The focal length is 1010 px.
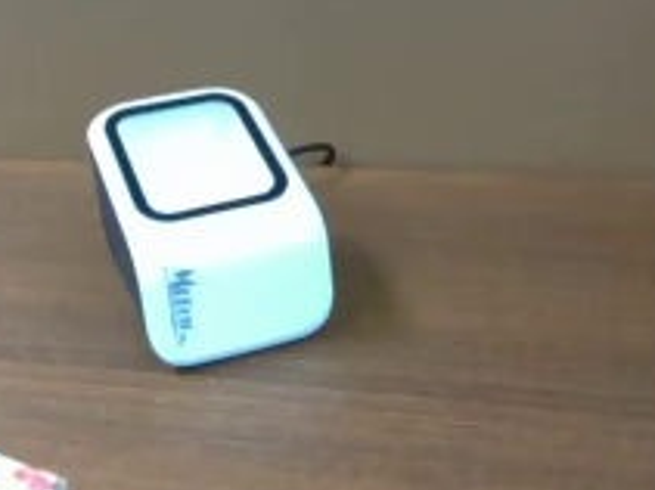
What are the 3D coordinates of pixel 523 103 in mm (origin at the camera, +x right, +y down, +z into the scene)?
(115, -85, 610)

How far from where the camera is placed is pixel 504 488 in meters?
0.38

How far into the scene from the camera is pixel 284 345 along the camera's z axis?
46.9cm

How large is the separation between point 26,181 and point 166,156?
0.679ft

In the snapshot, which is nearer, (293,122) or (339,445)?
(339,445)

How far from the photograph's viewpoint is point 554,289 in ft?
1.66

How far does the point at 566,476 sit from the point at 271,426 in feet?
0.38

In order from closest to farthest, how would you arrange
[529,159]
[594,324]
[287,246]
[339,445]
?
[339,445], [287,246], [594,324], [529,159]

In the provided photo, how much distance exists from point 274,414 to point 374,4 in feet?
0.90

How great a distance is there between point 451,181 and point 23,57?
28.7cm

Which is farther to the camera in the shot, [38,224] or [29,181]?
[29,181]

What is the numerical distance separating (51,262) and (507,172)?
28.0cm

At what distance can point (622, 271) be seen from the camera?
0.52 meters

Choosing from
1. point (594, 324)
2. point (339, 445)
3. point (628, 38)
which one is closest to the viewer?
point (339, 445)

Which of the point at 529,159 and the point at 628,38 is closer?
the point at 628,38

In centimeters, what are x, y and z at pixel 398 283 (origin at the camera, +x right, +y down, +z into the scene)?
(3.5, 1.9, 51.6)

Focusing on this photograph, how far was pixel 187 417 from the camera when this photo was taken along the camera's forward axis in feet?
1.39

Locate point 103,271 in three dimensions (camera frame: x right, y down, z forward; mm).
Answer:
(-120, 14, 534)

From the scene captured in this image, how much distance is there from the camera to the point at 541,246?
21.42 inches

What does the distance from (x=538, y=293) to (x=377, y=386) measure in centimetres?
10.9

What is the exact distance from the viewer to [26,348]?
0.47m

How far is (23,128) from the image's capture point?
2.192ft

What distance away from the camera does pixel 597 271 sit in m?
0.52
